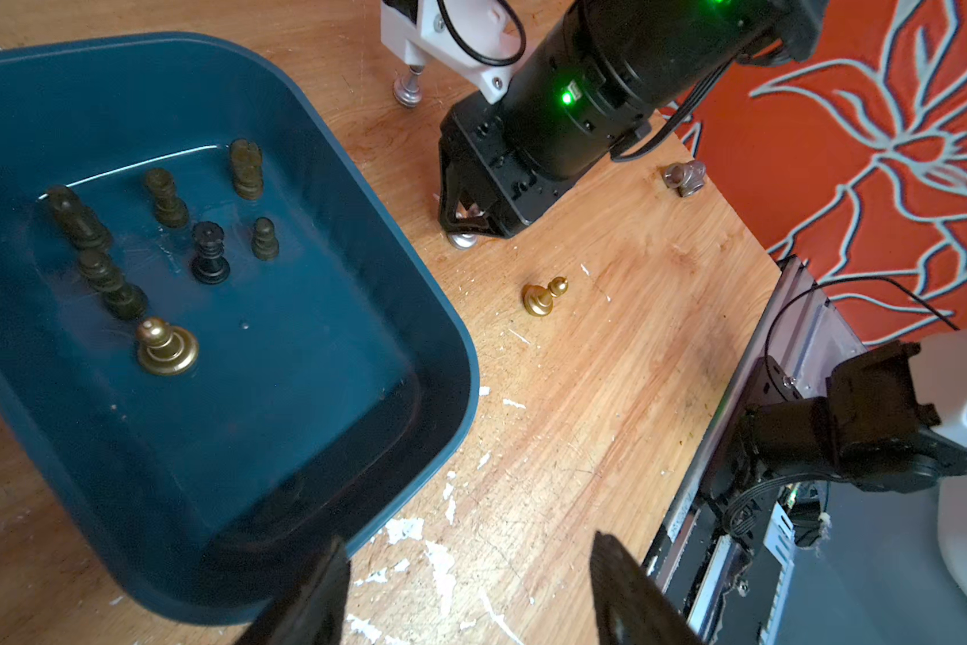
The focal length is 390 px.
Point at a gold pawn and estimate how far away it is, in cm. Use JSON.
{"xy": [542, 296], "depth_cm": 30.6}
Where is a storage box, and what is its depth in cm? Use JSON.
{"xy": [385, 268], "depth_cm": 23.0}
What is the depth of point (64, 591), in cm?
16.6
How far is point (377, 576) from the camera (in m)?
0.215
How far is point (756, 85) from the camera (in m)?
0.486
